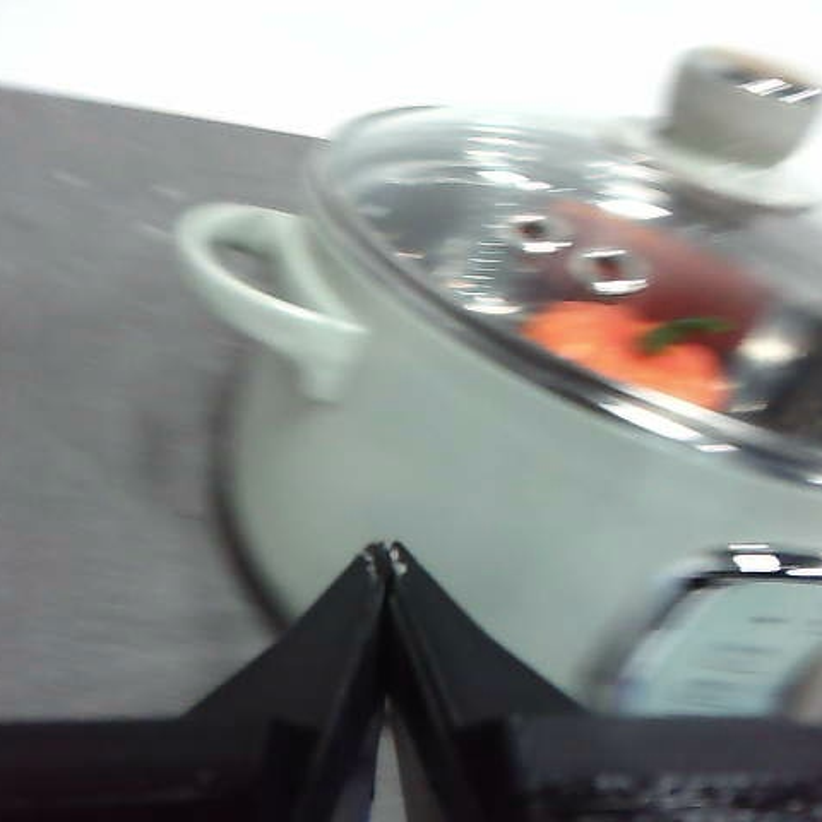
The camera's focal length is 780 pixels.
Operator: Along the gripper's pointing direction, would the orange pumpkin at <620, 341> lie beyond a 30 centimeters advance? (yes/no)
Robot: No
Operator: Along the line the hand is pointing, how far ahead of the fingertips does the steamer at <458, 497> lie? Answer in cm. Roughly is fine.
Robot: 5 centimeters
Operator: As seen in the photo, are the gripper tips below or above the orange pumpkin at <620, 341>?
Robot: Below
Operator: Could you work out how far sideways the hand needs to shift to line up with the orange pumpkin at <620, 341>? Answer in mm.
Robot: Right by 84 millimeters
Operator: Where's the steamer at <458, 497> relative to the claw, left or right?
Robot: Right
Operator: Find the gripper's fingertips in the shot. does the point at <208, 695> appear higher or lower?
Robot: Lower
